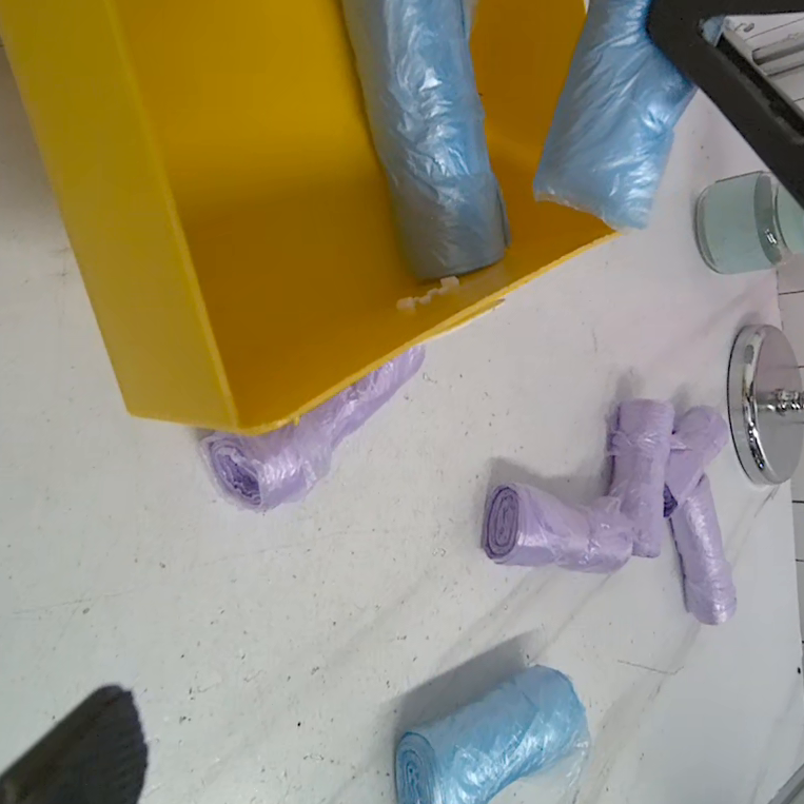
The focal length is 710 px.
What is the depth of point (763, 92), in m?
0.22
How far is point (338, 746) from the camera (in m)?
0.31
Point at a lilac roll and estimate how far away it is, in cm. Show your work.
Location: (641, 437)
Opposite edges: (631, 540), (644, 399)
Size in pixels = √((644 - 631)² + (540 - 399)²) = 142 px
Real size ≈ 8.9 cm
Depth = focal length · real size / size in pixels = 710 · 8.9 / 142 = 44.5 cm
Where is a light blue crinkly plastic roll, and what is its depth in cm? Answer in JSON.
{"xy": [522, 727], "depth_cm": 35.5}
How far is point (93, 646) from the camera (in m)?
0.24
